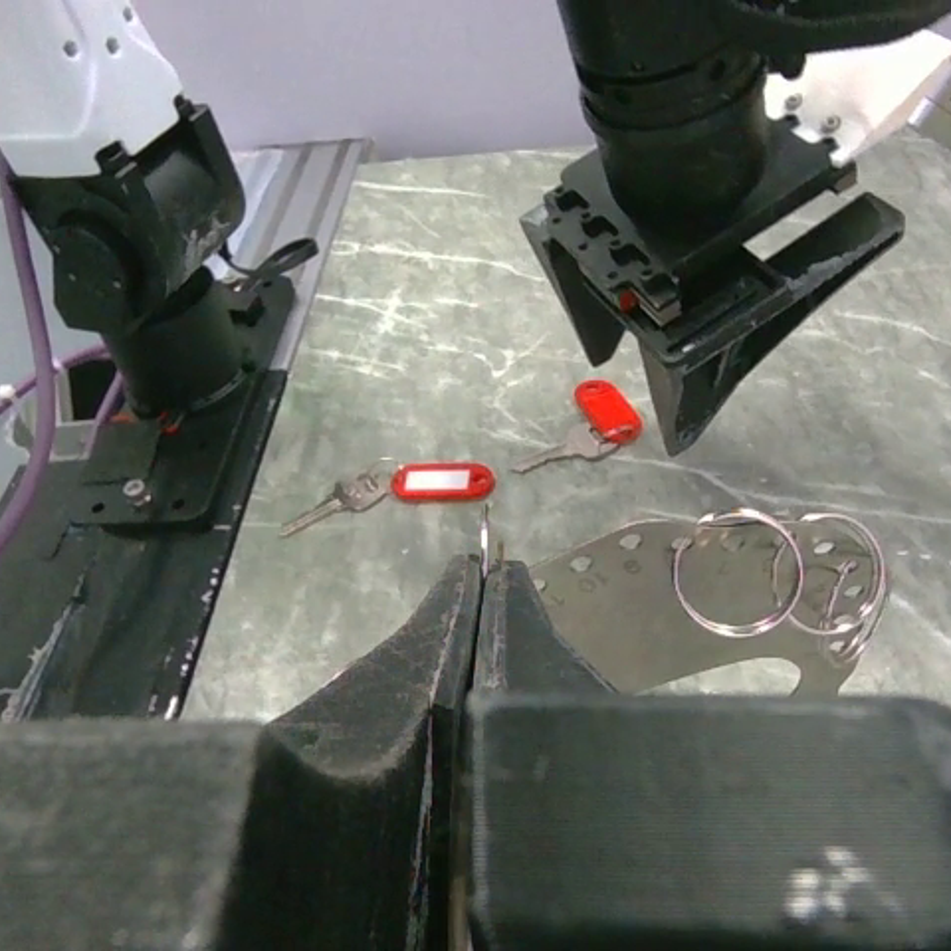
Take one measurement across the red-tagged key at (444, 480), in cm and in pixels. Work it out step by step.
True span ≈ 4.8 cm
Edge pixels: (393, 483), (494, 479)
Apparent span = √((494 − 393)² + (483 − 479)²) = 101 px
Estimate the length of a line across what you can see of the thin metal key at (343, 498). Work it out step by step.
True span ≈ 5.4 cm
Edge pixels: (281, 527), (388, 479)
Apparent span = √((388 − 281)² + (527 − 479)²) = 117 px
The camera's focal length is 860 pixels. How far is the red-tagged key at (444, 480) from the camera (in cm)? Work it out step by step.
Distance = focal length × true span ÷ apparent span = 860 × 4.8 ÷ 101 = 40.9 cm
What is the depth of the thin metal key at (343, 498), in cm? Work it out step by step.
Distance = focal length × true span ÷ apparent span = 860 × 5.4 ÷ 117 = 39.7 cm
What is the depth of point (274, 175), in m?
0.646
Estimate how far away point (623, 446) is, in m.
0.417
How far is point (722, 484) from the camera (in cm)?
39.4
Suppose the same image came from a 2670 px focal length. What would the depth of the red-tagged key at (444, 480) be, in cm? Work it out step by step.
Distance = focal length × true span ÷ apparent span = 2670 × 4.8 ÷ 101 = 126.9 cm
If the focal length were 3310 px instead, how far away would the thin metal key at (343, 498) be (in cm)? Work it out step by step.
Distance = focal length × true span ÷ apparent span = 3310 × 5.4 ÷ 117 = 152.8 cm
